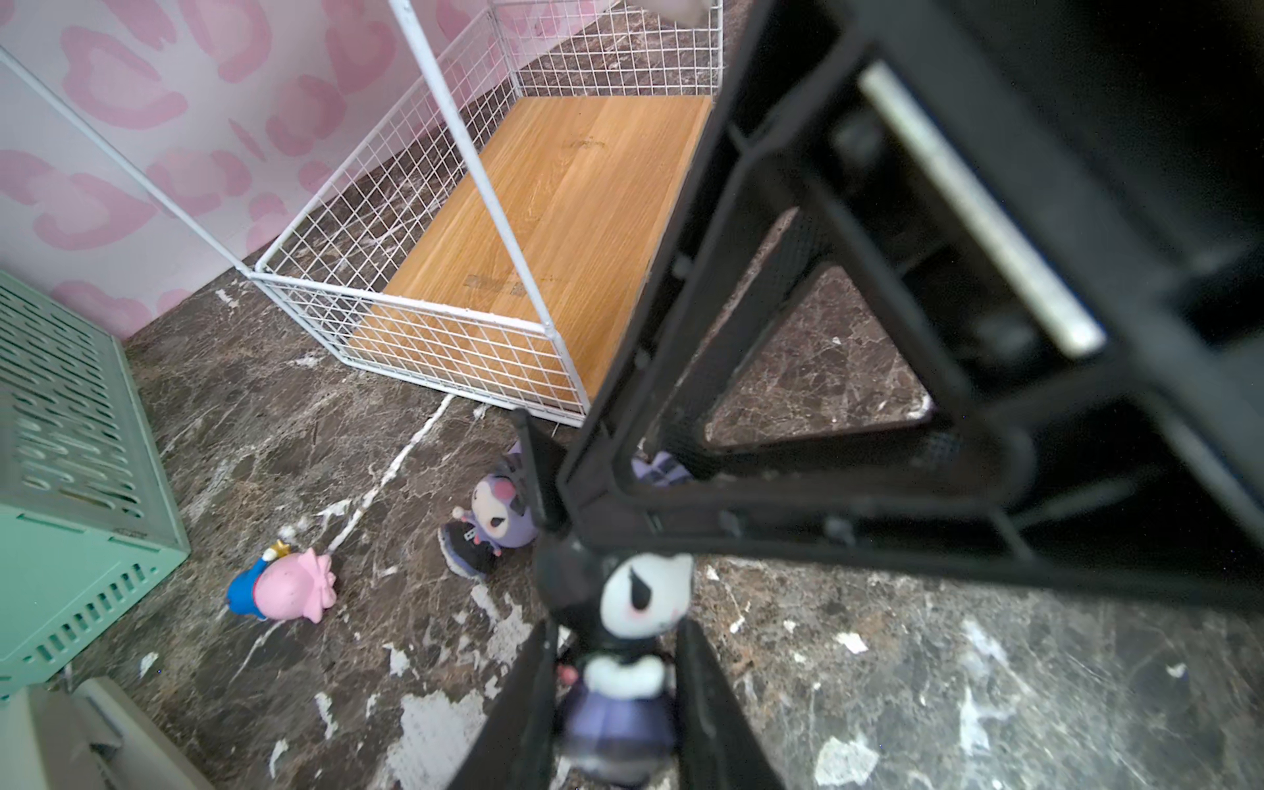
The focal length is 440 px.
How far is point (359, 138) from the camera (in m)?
0.456
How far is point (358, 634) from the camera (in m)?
0.221
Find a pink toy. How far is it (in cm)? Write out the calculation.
Location: (287, 587)
Edge pixels: (230, 586), (334, 586)
Size in pixels = 334 − 230 = 104 px
True size ≈ 5.1 cm
Depth = focal length × true size ÷ size in pixels = 440 × 5.1 ÷ 104 = 21.6 cm
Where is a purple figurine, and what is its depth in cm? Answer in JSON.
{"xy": [494, 520], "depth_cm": 20.3}
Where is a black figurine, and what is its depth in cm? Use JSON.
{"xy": [640, 594], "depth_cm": 7.4}
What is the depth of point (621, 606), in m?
0.074
